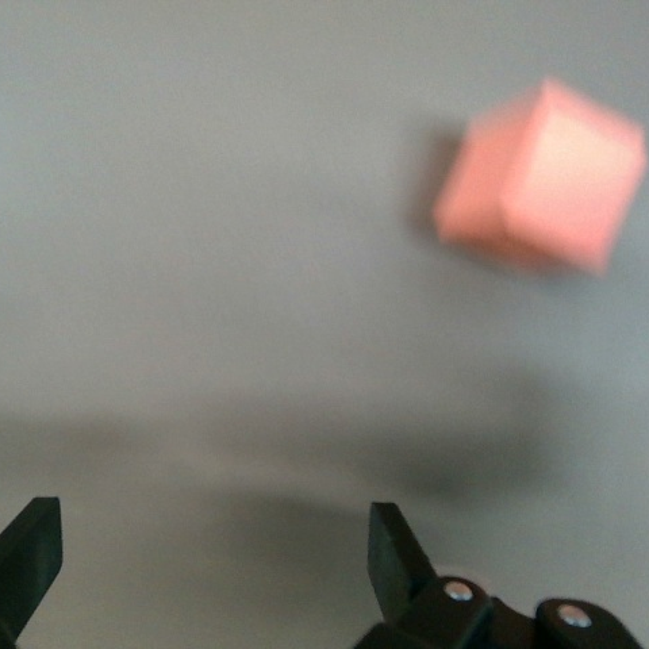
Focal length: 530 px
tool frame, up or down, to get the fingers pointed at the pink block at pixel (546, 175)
up
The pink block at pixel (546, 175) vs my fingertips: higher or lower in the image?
Higher.
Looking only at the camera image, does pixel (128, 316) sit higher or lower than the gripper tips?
Higher.
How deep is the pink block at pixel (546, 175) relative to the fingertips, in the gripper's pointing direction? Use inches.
3.7
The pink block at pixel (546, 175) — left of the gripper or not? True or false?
False.
